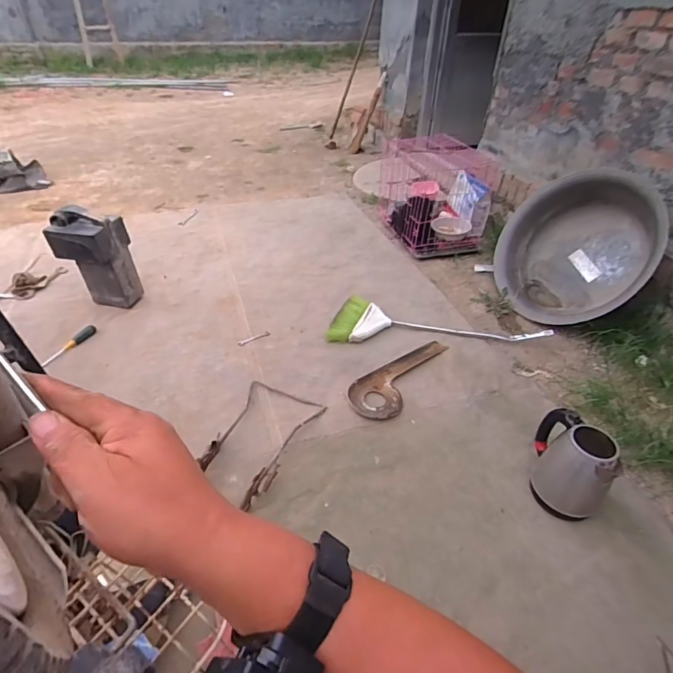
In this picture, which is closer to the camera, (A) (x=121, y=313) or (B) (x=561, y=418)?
(B) (x=561, y=418)

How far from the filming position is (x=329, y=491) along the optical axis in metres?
1.061

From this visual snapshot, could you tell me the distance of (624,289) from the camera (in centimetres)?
153.4

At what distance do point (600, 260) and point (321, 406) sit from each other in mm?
1270

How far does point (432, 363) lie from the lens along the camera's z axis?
1425 mm

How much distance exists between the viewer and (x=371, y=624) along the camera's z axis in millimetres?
245

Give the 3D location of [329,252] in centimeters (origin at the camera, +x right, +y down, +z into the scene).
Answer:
(-3.1, -40.2, 201.8)

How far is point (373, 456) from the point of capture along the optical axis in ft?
3.710

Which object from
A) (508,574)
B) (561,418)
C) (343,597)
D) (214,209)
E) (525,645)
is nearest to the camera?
(343,597)

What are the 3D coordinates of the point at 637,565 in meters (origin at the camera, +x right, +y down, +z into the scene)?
(0.639, 0.485, 0.892)

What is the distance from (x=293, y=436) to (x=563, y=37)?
1944 millimetres

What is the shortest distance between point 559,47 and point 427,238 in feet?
3.082

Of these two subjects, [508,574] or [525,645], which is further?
[508,574]

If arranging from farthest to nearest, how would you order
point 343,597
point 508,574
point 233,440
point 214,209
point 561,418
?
point 214,209 > point 233,440 > point 561,418 > point 508,574 > point 343,597

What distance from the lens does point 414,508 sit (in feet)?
3.331

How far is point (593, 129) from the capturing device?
1.708m

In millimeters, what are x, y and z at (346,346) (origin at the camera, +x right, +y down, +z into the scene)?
(36, 36, 1507)

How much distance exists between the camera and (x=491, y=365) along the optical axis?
4.750 feet

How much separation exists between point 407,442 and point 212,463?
521mm

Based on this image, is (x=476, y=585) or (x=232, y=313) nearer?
(x=476, y=585)

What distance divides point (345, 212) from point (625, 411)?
1.590 meters

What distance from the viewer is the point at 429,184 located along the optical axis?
2.277 m

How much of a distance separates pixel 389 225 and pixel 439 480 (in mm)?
1660
